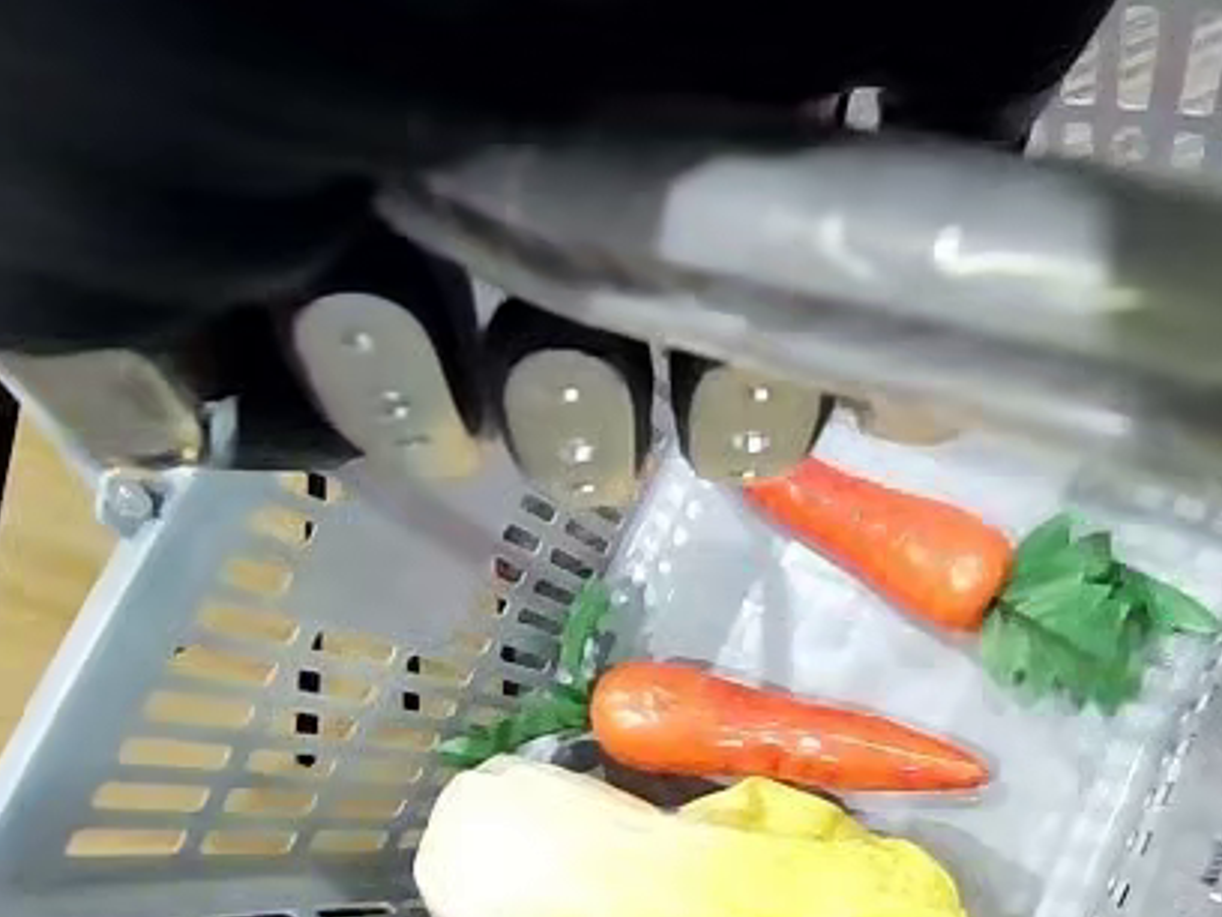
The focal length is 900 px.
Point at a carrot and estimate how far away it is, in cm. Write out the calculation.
Pixel: (669, 717)
Opposite edges: (590, 710), (956, 747)
Size in the image = √((956 - 590)² + (747 - 710)²) = 368 px
True size ≈ 12.6 cm
Depth = focal length · true size / size in the image = 900 · 12.6 / 368 = 30.8 cm
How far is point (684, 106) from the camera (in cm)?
6.0
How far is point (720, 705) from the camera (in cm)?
32.5
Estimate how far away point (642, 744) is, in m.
0.329
